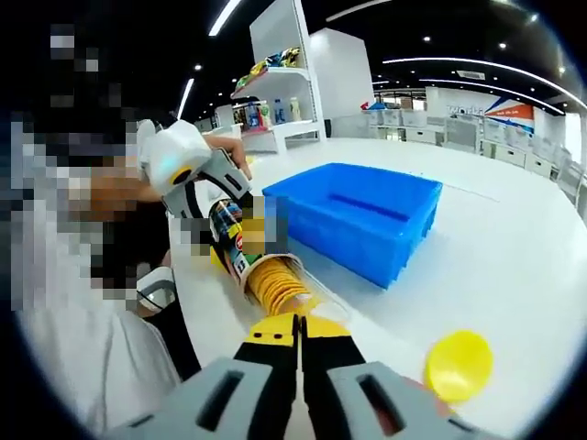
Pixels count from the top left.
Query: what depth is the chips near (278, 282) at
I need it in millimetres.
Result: 150 millimeters.
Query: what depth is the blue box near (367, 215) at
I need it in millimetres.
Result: 314 millimeters.
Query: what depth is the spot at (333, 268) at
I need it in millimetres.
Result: 231 millimeters.
